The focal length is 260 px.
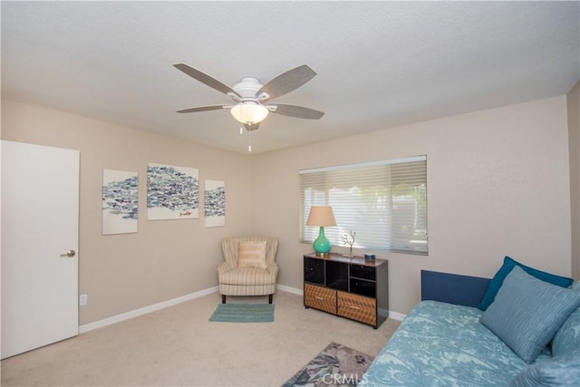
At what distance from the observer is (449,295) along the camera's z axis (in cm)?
245

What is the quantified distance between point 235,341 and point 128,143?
272 cm

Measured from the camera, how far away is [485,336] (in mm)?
1739

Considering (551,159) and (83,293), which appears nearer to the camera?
(551,159)

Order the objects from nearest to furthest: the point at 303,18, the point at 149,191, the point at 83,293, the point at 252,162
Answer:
the point at 303,18, the point at 83,293, the point at 149,191, the point at 252,162

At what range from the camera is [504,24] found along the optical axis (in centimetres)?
143

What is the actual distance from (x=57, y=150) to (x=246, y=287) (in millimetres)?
2713

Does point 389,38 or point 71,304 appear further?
point 71,304

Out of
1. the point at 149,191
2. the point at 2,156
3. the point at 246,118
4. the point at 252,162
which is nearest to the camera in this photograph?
the point at 246,118

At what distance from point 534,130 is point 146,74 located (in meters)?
3.48

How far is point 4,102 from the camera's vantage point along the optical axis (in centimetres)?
248

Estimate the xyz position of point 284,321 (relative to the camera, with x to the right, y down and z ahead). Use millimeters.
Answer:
(-72, 1567, 3182)

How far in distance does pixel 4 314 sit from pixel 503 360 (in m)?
3.96

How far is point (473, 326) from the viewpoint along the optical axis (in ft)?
6.18

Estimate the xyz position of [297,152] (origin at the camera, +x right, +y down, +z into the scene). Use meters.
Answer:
(0.13, -0.68, 4.30)

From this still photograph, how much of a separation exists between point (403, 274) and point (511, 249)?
3.65 ft

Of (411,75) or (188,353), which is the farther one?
(188,353)

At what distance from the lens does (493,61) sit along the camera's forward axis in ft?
5.93

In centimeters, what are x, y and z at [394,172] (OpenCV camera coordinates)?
(135, -27, 336)

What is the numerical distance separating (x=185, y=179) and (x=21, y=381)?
2571mm

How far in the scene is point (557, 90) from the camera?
225 cm

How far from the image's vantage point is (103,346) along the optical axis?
260cm

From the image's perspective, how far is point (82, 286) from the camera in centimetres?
290
